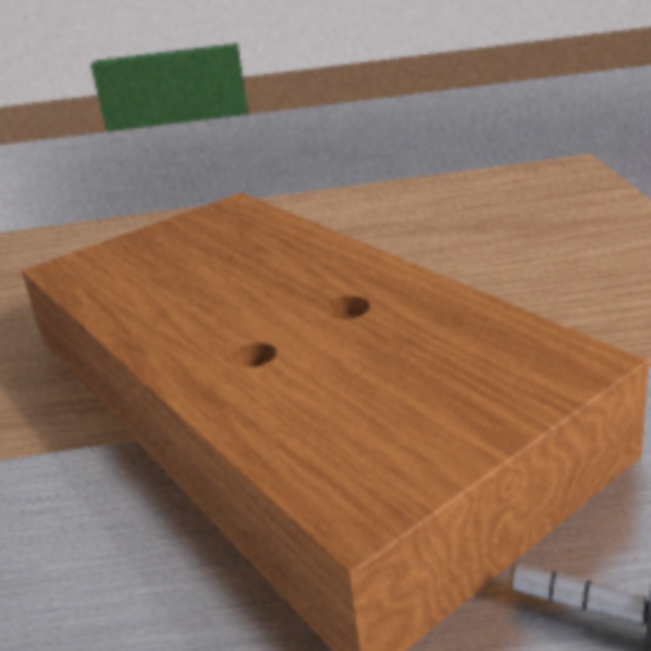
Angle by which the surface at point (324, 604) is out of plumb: 0°
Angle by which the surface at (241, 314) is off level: 0°
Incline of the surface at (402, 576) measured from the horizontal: 90°
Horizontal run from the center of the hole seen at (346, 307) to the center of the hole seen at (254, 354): 37 mm
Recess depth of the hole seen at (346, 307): 7 mm
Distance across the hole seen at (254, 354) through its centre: 13 mm
